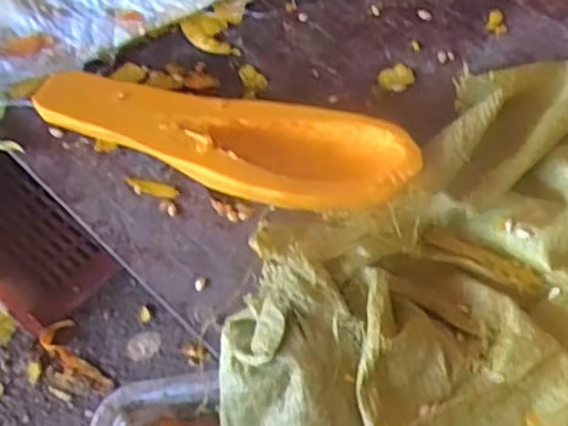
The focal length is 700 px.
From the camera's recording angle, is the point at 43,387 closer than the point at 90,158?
No

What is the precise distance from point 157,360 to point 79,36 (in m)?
0.442

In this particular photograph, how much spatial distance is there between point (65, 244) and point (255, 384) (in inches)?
24.23

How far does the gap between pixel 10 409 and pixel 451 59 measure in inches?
27.26

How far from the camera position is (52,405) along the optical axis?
91.6 cm

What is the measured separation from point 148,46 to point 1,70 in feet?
0.479

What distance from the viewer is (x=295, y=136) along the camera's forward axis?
0.624 metres

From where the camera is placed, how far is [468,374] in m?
0.530

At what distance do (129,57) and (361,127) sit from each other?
26.7 centimetres

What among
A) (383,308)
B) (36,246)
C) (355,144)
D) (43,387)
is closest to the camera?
(383,308)

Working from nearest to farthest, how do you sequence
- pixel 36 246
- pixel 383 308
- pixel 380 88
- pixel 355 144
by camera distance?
pixel 383 308
pixel 355 144
pixel 380 88
pixel 36 246

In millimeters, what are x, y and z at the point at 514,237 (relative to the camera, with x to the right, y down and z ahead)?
(188, 20, 566)

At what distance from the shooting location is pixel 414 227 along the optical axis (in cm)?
56.4

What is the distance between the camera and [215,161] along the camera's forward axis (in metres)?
0.595

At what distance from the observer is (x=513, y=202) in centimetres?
58.4

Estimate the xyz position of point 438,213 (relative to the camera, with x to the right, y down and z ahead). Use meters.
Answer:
(0.125, 0.000, 0.564)

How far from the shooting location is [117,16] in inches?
29.96

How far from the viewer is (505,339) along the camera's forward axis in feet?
1.756

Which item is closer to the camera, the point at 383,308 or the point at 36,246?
the point at 383,308

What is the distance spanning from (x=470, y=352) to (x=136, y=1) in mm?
513

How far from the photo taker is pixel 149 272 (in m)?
0.602

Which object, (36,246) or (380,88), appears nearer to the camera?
(380,88)

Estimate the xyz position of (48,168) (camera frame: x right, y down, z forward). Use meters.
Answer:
(-0.220, -0.042, 0.665)
